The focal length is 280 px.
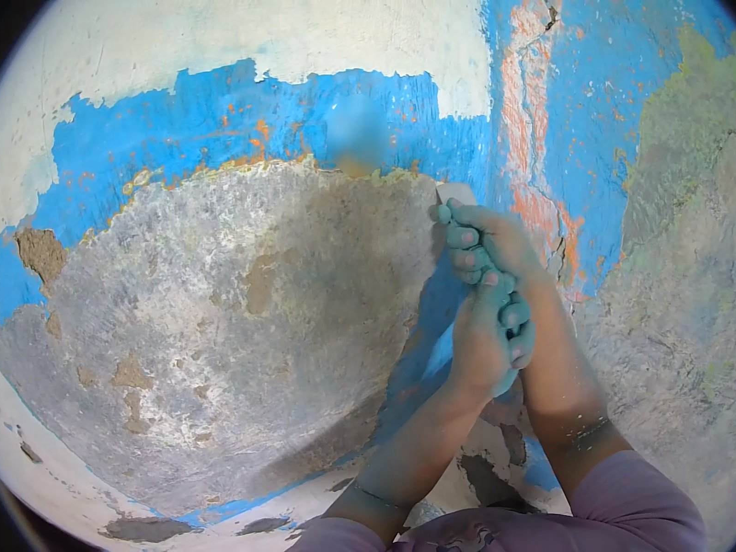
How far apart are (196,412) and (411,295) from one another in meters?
0.27

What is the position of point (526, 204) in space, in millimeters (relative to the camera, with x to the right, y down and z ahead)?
(183, -85, 286)

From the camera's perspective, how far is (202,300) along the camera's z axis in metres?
0.18

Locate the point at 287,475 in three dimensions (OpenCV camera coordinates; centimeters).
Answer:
(-12.6, 29.5, 33.3)

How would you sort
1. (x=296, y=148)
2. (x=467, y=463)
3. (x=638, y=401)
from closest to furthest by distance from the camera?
1. (x=296, y=148)
2. (x=638, y=401)
3. (x=467, y=463)

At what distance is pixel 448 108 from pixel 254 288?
0.25 meters

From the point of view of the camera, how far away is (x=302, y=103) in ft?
0.54

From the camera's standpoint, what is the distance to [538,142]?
0.24 m

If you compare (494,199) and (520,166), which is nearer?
(520,166)

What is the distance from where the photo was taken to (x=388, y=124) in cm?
21.3

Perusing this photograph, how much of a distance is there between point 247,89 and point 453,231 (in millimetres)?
206

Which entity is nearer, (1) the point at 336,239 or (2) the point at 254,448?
(1) the point at 336,239

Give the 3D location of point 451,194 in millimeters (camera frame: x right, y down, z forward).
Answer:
(87, -86, 279)

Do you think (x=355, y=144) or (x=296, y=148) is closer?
(x=296, y=148)

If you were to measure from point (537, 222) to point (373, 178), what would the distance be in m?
0.20

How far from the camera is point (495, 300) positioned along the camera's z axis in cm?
21.6

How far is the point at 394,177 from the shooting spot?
242 mm

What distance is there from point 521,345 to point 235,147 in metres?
0.27

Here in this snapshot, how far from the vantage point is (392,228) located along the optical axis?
10.51 inches

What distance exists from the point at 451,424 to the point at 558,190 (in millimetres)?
264

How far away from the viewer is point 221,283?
7.35 inches

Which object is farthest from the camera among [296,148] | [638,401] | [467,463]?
[467,463]

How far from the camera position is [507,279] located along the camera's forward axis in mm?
230
